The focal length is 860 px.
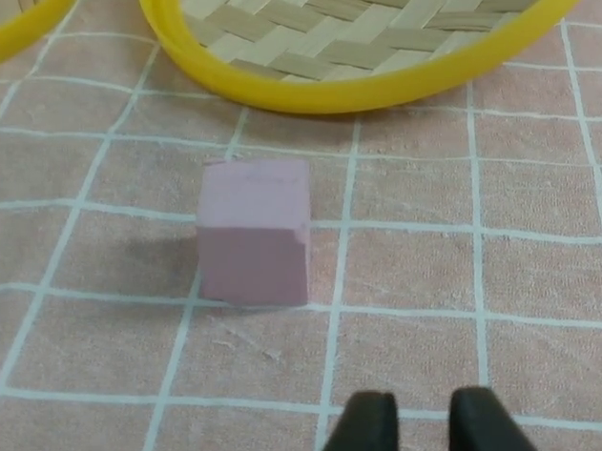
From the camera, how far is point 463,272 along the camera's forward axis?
0.965 ft

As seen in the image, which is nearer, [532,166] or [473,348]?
[473,348]

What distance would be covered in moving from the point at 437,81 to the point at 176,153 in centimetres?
10.6

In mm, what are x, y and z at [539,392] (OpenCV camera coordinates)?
(72, 51, 256)

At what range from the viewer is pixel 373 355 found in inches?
10.60

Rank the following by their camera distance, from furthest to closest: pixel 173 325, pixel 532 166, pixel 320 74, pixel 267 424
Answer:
pixel 320 74 → pixel 532 166 → pixel 173 325 → pixel 267 424

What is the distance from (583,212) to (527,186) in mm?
24

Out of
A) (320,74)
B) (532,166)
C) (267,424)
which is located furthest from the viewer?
(320,74)

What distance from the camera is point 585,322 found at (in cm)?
27.6

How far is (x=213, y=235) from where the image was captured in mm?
267

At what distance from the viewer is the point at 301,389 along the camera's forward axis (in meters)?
0.26

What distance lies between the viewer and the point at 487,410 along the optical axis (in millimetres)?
105

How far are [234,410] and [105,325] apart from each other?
0.178 feet

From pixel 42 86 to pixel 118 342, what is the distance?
0.15 meters

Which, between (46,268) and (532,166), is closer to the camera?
(46,268)

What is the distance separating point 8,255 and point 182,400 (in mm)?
90

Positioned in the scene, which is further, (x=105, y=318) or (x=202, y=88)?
(x=202, y=88)

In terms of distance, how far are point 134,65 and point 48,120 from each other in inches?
2.02

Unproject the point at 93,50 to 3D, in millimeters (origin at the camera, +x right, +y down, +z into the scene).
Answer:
(-93, -79, 403)

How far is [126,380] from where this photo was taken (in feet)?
0.87

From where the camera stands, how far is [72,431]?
254 mm

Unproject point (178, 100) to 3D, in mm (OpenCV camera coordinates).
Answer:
(-51, -53, 374)

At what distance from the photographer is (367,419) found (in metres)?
0.10
